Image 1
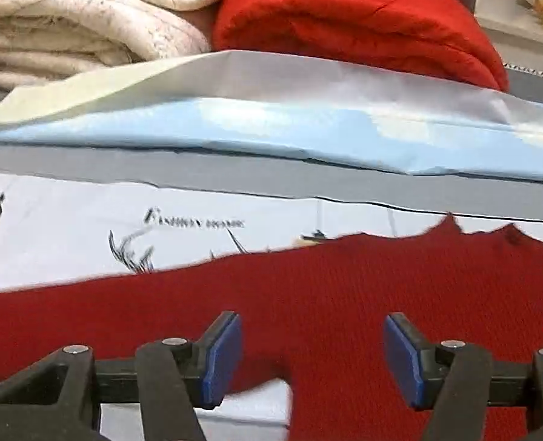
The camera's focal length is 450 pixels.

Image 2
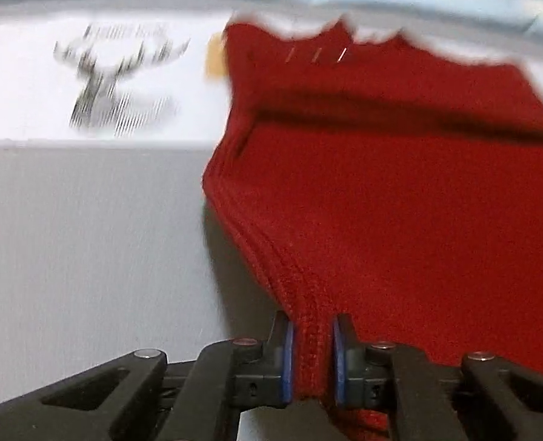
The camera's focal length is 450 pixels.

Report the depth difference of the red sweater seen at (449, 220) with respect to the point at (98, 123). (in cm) -7.2
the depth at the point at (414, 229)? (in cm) 35.7
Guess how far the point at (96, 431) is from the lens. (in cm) 6.6
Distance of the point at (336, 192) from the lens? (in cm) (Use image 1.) 61.0
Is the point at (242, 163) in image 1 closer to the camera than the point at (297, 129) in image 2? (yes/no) no
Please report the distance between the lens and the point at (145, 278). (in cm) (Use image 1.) 44.8
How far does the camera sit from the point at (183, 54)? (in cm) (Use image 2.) 54.4
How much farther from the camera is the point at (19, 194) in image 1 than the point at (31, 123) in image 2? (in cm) 13.4
